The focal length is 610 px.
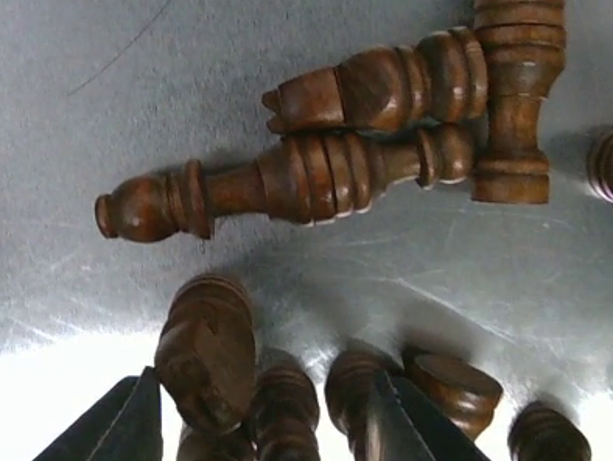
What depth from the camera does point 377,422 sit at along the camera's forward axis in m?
0.090

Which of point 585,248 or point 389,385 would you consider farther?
point 585,248

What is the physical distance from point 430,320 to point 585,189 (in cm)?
4.1

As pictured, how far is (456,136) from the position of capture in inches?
4.33

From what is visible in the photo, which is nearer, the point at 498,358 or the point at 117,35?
the point at 117,35

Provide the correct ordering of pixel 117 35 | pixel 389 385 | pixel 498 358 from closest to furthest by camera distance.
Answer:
pixel 389 385 < pixel 117 35 < pixel 498 358

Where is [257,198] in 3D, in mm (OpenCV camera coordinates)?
(-9, -6, 108)

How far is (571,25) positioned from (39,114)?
105mm

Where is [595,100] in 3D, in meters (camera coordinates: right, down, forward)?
(0.058, -0.026, 0.125)

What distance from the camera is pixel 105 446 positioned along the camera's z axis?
68mm

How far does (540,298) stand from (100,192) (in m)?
0.093

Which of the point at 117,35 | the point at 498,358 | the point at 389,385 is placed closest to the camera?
the point at 389,385

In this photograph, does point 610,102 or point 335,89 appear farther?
point 610,102

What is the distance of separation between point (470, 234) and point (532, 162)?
0.023m

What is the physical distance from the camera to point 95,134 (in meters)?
0.114

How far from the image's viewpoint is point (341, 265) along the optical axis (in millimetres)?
126

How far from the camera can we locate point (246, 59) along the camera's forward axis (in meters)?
0.115

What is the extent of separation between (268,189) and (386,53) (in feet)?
0.101

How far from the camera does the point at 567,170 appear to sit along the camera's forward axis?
0.127 metres

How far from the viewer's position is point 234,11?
0.113 metres

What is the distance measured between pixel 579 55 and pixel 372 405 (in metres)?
0.080

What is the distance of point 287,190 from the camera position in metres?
0.106

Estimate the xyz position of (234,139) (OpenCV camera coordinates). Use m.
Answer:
(-0.014, -0.018, 0.118)
